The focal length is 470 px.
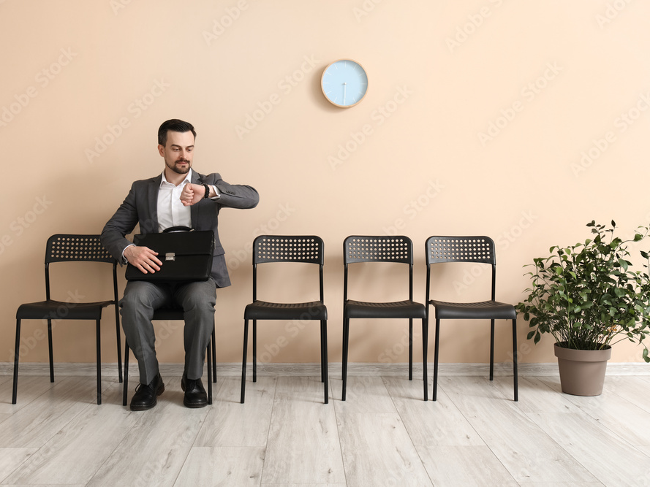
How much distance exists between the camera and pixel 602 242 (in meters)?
3.00

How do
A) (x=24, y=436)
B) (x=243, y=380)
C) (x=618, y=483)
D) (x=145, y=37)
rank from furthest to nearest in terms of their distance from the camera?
(x=145, y=37) > (x=243, y=380) > (x=24, y=436) > (x=618, y=483)

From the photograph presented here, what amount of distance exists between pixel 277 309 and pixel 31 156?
6.11 ft

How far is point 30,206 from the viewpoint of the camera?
2906 mm

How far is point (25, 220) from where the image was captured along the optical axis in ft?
9.55

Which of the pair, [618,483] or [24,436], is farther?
[24,436]

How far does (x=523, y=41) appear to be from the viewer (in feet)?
9.67

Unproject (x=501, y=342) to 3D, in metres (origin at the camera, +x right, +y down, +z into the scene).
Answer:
(1.13, 0.64, 3.02)

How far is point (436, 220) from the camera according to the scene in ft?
9.82

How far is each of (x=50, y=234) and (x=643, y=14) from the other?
3965mm

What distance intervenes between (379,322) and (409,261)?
47 centimetres

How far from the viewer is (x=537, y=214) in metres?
3.00

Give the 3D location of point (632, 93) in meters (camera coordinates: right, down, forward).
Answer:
(1.93, -0.95, 2.98)

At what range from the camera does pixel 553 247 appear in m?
2.78

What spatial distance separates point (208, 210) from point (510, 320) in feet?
6.64

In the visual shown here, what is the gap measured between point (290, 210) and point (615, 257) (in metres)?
2.02

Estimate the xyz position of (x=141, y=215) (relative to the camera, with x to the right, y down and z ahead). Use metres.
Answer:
(-1.02, -0.16, 2.59)

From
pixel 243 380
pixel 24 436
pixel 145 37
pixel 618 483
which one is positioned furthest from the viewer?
pixel 145 37

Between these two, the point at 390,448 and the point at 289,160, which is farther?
the point at 289,160

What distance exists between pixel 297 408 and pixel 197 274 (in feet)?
2.74

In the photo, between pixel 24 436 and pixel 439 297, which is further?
pixel 439 297

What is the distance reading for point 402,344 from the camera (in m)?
2.99

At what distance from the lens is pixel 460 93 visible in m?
2.96
